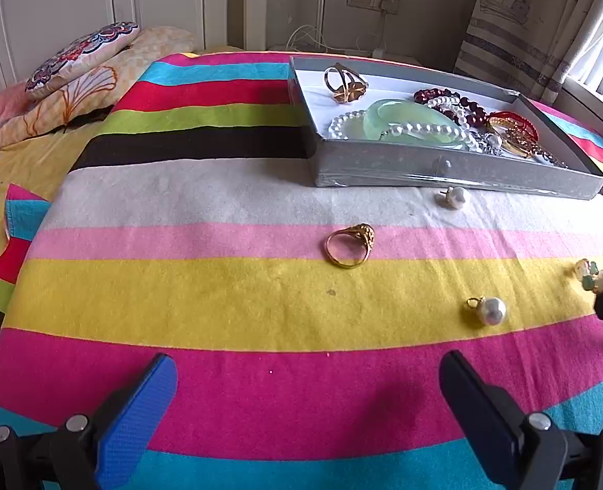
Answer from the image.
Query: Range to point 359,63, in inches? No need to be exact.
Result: It's roughly 11 in from the lens.
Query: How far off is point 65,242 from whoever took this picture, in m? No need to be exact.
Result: The depth is 0.15 m.
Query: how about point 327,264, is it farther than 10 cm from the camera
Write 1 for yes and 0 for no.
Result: 1
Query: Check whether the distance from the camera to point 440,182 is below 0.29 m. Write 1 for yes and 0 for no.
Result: 1
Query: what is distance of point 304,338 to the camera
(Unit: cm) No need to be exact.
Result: It's roughly 12 cm from the lens.
